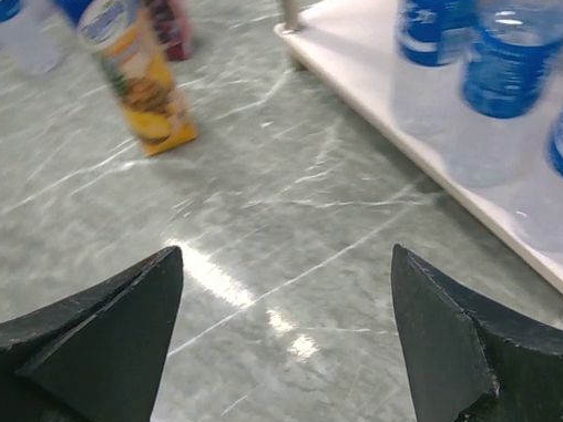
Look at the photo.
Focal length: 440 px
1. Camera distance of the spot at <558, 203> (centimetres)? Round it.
32
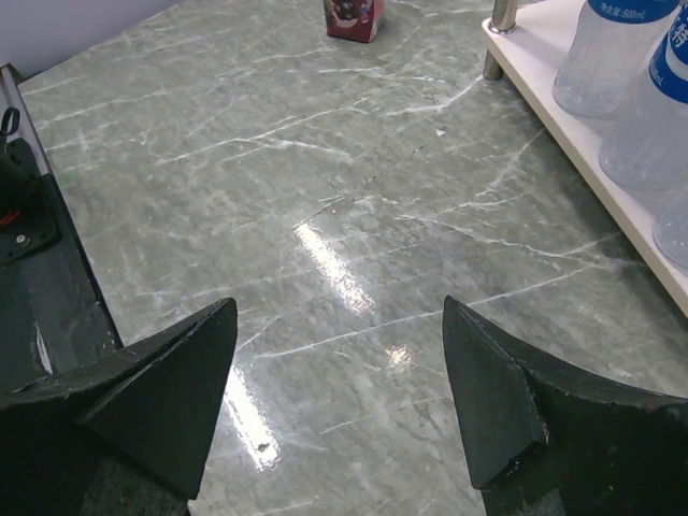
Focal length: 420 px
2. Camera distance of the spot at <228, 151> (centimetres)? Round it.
53
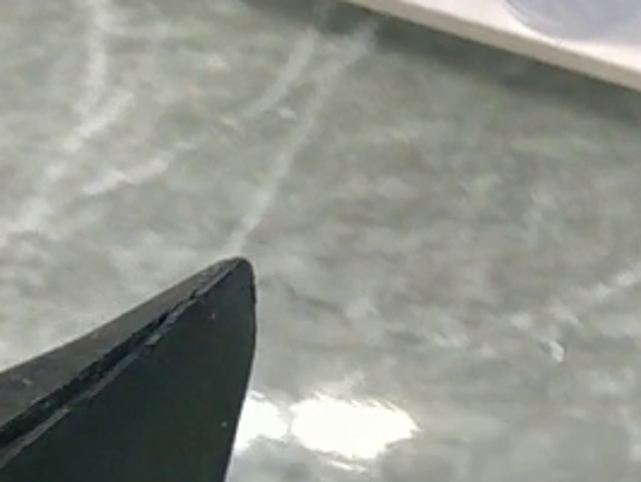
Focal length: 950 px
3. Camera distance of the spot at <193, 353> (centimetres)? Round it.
13
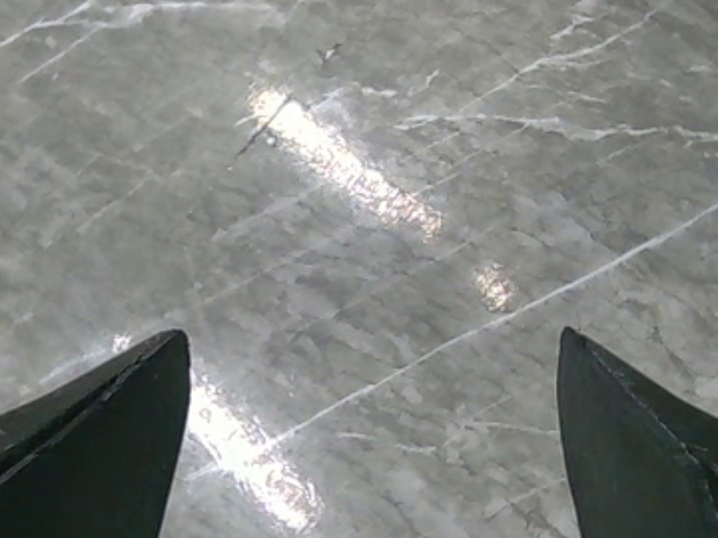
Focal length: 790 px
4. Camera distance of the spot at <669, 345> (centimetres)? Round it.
34
